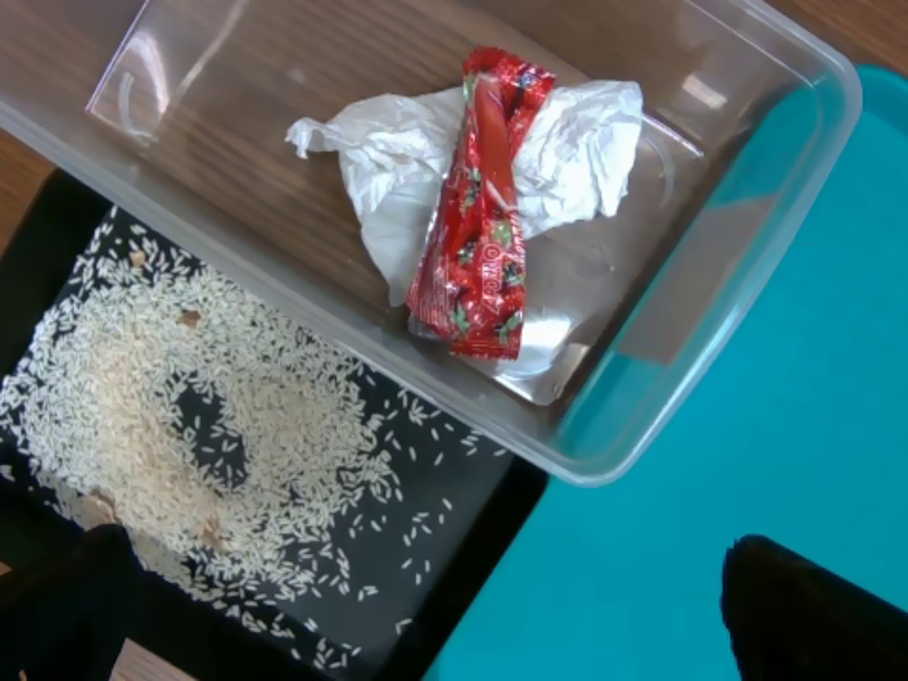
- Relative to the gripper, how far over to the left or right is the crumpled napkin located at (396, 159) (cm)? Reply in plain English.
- Lining my fingers up with the crumpled napkin located at (396, 159) takes a sideways move of 1.6 centimetres to the left.
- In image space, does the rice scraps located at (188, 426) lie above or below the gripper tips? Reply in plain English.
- The rice scraps located at (188, 426) appears above the gripper tips in the photo.
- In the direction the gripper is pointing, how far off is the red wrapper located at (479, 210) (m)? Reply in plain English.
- The approach-axis offset between the TCP and the red wrapper located at (479, 210) is 0.186 metres.
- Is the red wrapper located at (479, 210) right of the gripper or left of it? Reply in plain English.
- From the hand's current position, the red wrapper located at (479, 210) is to the right.
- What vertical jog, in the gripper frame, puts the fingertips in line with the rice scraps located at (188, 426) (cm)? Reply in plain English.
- The gripper's vertical error to the rice scraps located at (188, 426), expressed in its own frame, is 10.8 centimetres down.
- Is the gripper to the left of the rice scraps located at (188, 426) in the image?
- No
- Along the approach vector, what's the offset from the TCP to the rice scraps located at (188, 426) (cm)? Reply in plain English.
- Along where the gripper points, the separation between its tips and the rice scraps located at (188, 426) is 19.7 centimetres.
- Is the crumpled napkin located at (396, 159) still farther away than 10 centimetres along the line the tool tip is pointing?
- Yes
